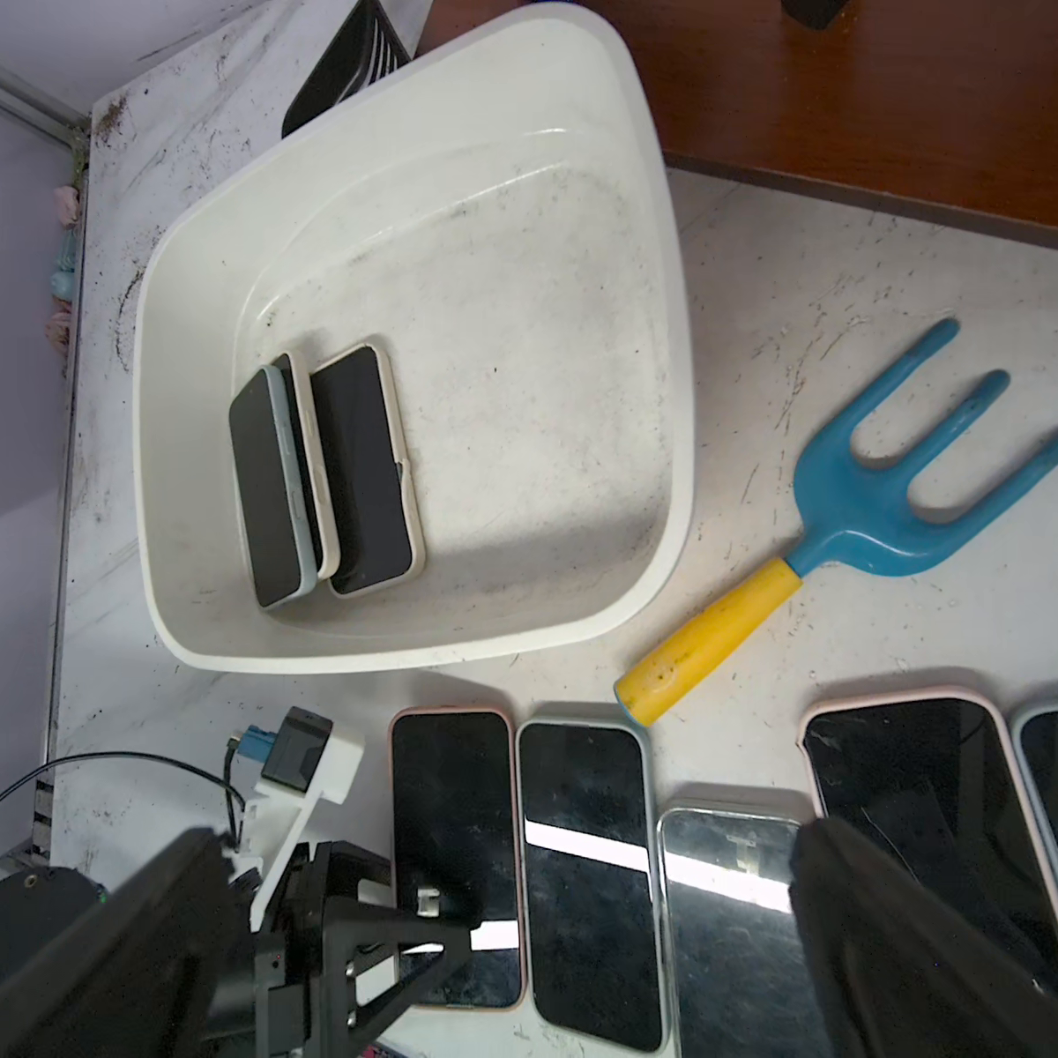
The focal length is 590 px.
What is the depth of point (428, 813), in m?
0.362
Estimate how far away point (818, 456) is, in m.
0.275
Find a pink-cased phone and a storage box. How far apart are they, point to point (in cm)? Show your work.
Pink-cased phone: pixel (453, 787), depth ≈ 35.4 cm
Storage box: pixel (669, 302), depth ≈ 23.7 cm
Difference in the image plane ≈ 24.9 cm
Depth difference = 35.4 - 23.7 = 11.7 cm
Total distance = √(difference in the image plane² + depth difference²) = √(24.9² + 11.7²) = 27.5 cm
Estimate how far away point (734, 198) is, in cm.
30.5
